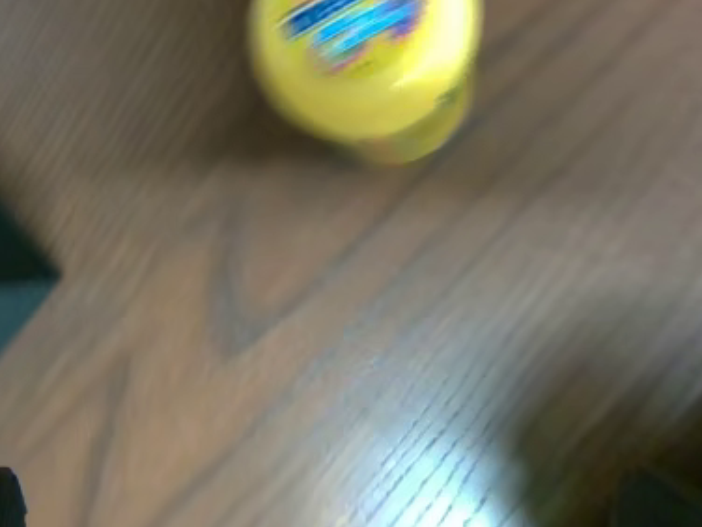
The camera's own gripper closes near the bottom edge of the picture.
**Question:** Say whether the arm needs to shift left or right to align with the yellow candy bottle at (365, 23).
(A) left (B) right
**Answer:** B

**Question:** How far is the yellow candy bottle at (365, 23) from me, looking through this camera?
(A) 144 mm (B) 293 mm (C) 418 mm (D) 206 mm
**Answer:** A

